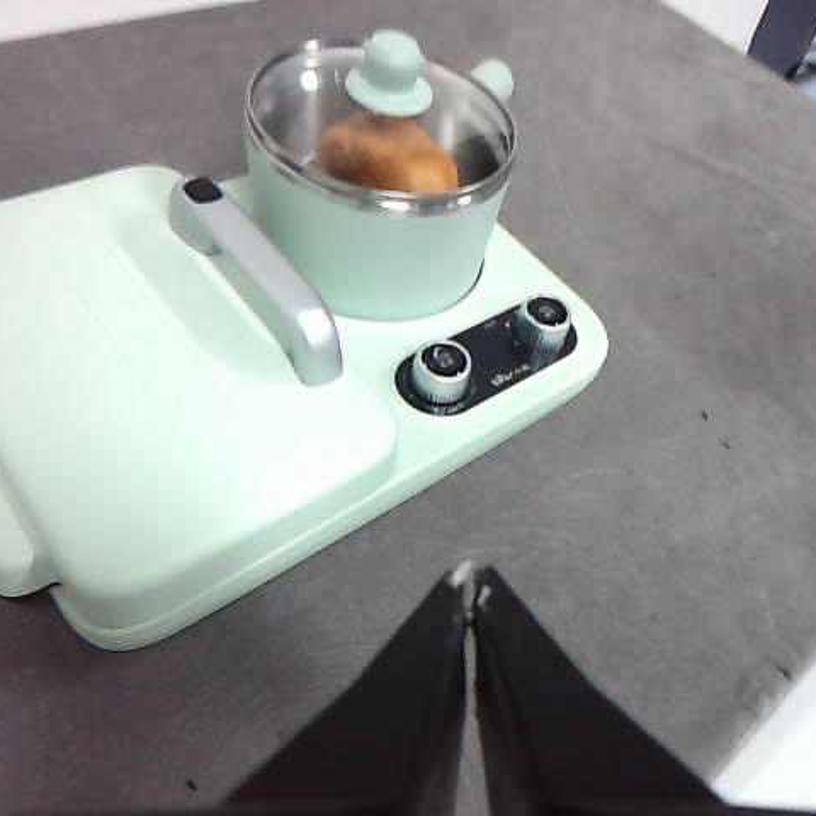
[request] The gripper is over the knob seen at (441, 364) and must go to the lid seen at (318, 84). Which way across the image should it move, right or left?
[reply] left
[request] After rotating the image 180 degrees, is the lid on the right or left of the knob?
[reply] right
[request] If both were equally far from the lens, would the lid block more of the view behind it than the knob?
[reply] yes
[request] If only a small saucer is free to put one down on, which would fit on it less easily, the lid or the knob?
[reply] the lid
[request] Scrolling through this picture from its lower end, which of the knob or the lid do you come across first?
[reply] the knob
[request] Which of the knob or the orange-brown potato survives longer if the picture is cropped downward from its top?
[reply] the knob
